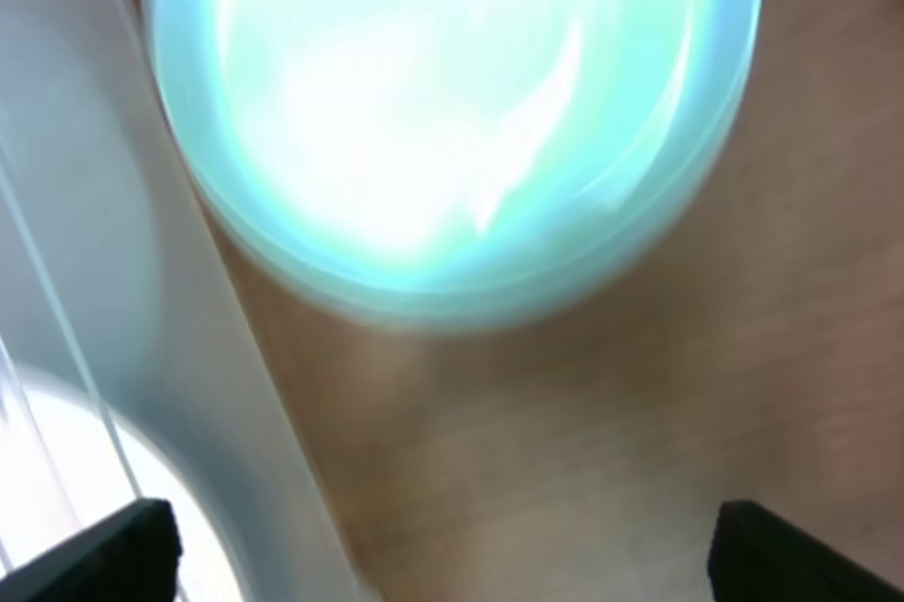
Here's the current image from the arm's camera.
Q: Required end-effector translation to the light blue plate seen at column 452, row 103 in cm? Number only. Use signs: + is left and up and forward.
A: [-0.5, +4.0, +15.2]
